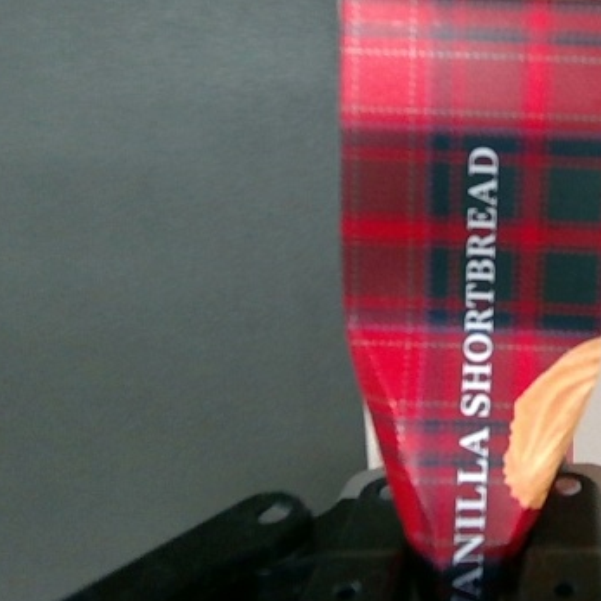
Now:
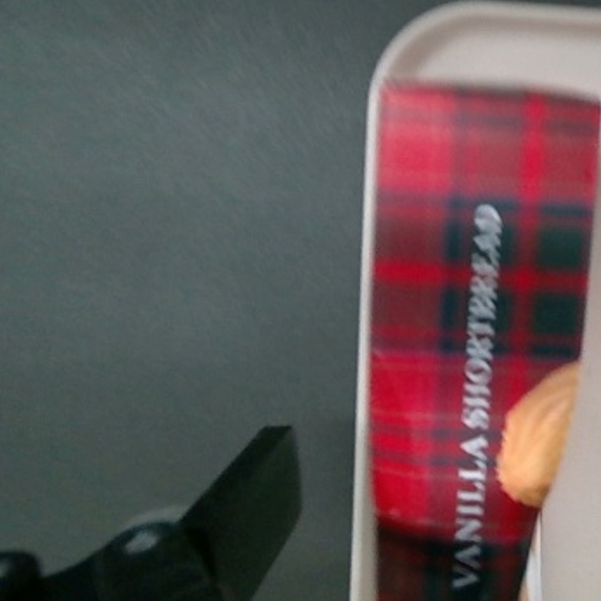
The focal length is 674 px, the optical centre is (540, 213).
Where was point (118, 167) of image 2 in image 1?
[112, 43]
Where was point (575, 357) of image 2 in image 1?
moved
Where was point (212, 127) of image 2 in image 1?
[193, 0]
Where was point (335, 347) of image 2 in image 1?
[328, 198]
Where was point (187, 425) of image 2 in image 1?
[205, 275]
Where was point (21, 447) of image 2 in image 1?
[64, 301]
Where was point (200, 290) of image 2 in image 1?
[201, 153]
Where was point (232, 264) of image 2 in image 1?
[228, 127]
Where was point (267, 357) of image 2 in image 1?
[268, 211]
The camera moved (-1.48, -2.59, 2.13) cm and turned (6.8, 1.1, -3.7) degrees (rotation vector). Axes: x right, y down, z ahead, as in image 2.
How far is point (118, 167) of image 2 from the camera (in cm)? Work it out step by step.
Same point in image 1: (112, 43)
Lens distortion: small
Without the rotation = (112, 43) rotated by (-6.8, -1.1, 3.7) degrees = (114, 97)
Shift in y = 97 − 167 = -70 px
Pixels from centre = 97 − 213 = -116 px
Depth = (focal length × move down − pixels from centre × move ahead) / shift = (674 × (-2.59) − (-116) × 2.13) / (-70) = (-1745.66 − (-247.08)) / (-70) = -1498.58 / (-70) = 21.4 cm
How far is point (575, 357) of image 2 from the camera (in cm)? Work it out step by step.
Same point in image 1: it moved, so can't triangulate
Estimated depth ≈ 12.6 cm
